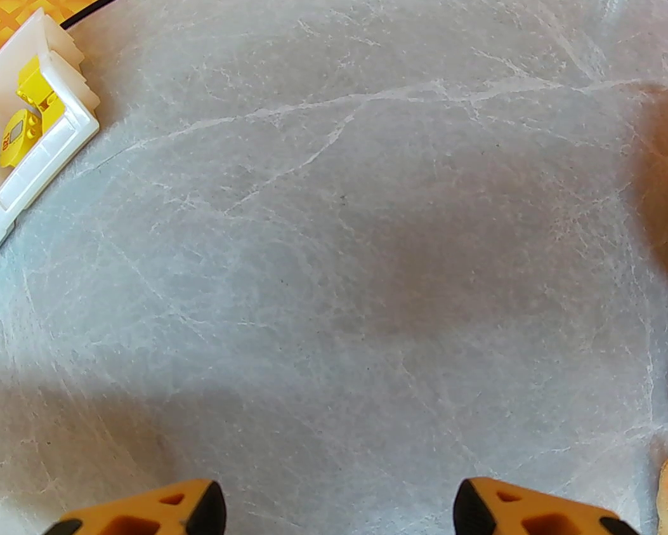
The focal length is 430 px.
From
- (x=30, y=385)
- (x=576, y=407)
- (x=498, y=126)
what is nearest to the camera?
(x=576, y=407)

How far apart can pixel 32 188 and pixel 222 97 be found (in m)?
0.164

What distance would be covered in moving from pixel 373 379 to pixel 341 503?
6.7 cm

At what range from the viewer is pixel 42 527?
22.2 cm

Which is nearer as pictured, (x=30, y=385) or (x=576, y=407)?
(x=576, y=407)

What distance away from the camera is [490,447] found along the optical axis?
0.184m

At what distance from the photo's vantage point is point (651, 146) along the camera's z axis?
0.197m

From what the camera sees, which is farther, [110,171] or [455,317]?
[110,171]

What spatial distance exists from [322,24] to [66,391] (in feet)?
1.033

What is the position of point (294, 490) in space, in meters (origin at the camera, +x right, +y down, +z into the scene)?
(-0.020, 0.115, 0.198)

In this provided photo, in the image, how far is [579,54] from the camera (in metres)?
0.220

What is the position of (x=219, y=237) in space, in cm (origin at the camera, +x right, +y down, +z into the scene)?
(-6.6, -1.7, 24.0)

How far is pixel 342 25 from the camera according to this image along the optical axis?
0.857ft

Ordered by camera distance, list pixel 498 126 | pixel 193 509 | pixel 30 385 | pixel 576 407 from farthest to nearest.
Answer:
pixel 30 385, pixel 498 126, pixel 576 407, pixel 193 509

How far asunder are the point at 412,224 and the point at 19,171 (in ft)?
0.937

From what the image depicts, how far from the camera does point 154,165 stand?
0.872 feet

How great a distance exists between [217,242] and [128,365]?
9.6 cm

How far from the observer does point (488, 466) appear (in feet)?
0.595

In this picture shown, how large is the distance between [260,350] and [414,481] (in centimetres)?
10.5

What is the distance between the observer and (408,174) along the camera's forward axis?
8.85 inches

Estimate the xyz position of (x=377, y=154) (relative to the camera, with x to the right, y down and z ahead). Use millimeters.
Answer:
(25, -63, 231)

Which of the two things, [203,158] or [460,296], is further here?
[203,158]

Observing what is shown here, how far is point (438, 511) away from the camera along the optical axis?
0.594 ft
